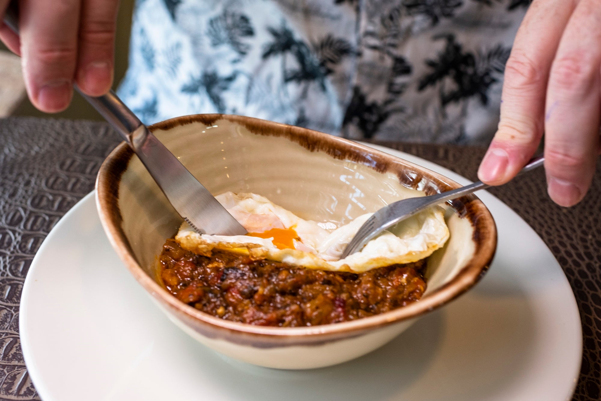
In this picture, how far from the camera is pixel <150, 338> in centimetres?
Answer: About 23.5 centimeters from the camera.
In this picture, how far from the camera is pixel <559, 330> in centimetres?
Answer: About 24.5 centimeters from the camera.
In this picture, how far from the camera is the fork at <414, 208> in centimetres?
Answer: About 26.0 centimeters from the camera.
In this picture, how far from the camera is pixel <303, 166> in centimetres?
Answer: About 31.1 centimeters from the camera.
In this picture, how far from the camera is pixel <52, 15> in centimetres?
Answer: About 19.0 centimeters from the camera.
How far from the fork at <414, 208> is pixel <559, 330> in centimetres?
Answer: It comes to 7.9 centimeters.
